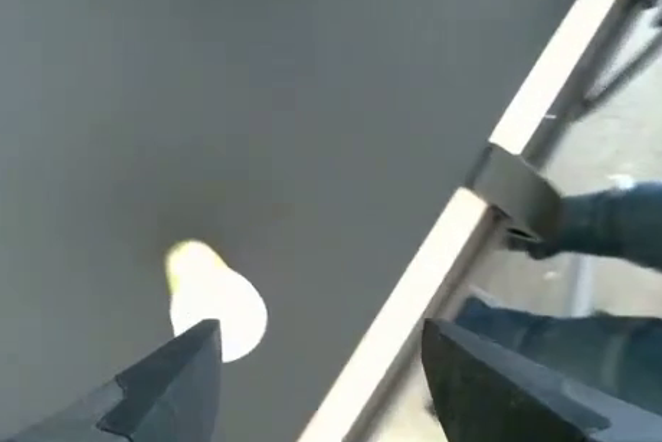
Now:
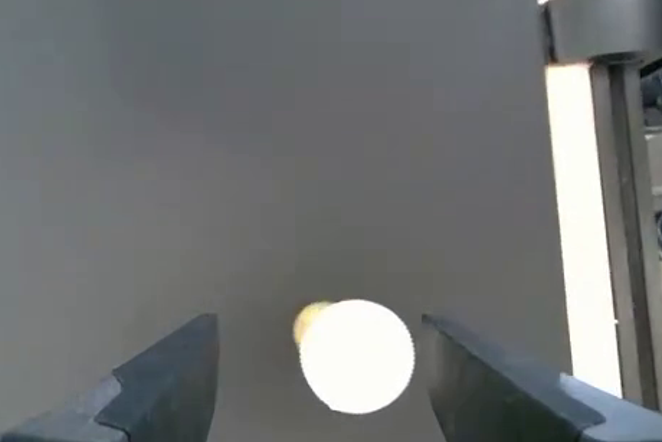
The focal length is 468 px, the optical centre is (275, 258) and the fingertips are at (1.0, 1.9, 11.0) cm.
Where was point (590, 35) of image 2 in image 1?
[501, 184]
